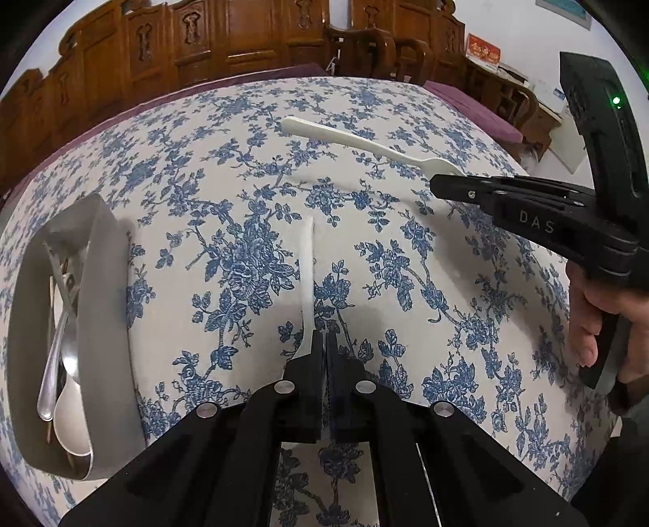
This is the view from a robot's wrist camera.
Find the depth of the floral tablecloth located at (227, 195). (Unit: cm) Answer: 20.6 cm.
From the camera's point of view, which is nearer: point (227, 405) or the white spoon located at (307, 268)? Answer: Point (227, 405).
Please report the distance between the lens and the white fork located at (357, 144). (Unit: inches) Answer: 6.1 in.
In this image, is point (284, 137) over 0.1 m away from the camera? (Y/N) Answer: Y.
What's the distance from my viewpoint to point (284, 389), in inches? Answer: 3.1 in.
